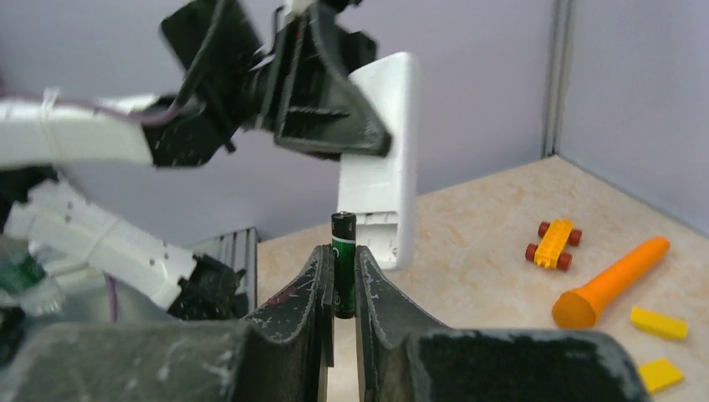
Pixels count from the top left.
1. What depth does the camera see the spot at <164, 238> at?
78.0 centimeters.
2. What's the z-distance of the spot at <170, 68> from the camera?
61.6 centimeters.
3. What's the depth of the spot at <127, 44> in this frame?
58.5 centimeters.
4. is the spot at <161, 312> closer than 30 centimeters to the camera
No.
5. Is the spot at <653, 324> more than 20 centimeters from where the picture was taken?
Yes.
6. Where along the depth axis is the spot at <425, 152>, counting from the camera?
81.8 centimeters.
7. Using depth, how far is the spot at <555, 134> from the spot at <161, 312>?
91.0 centimeters.
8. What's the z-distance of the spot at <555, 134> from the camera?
84.5 centimeters.
